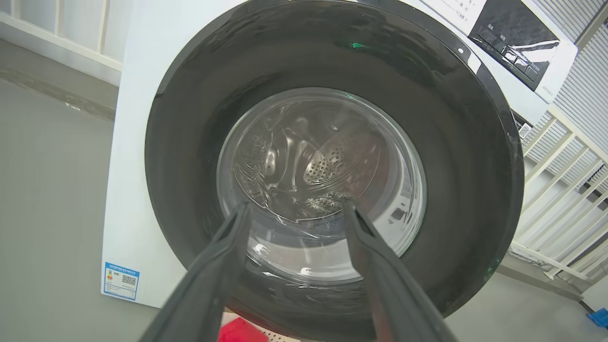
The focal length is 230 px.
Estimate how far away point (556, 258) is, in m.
1.380
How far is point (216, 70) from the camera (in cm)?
24.4
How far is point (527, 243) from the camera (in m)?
1.325
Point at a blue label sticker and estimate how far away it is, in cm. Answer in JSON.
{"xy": [121, 278], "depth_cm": 43.0}
